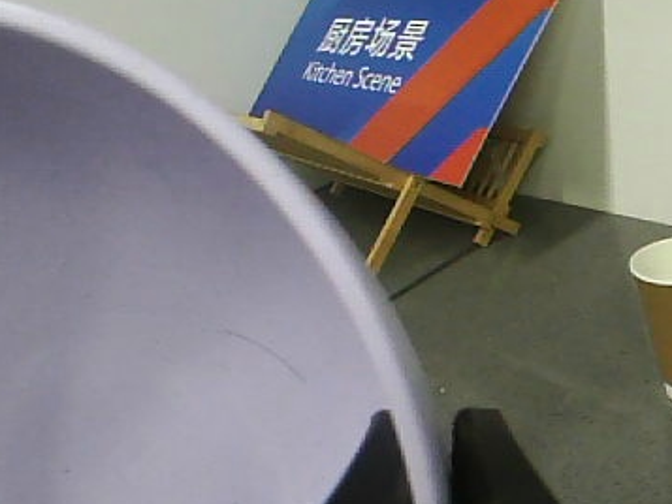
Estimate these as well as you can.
Input: Between point (63, 369) and point (202, 31), what's closest to the camera?
Output: point (63, 369)
Input: Depth-wise, how much farther is point (499, 66) than point (671, 433), in cm? A rough figure will do.
Output: 30
Input: Guess how far point (119, 405) is from the lens. (in cm) A rough figure will do.
Output: 17
Input: camera to point (279, 397) distance pls
(in cm) A rough figure will do.
Output: 16
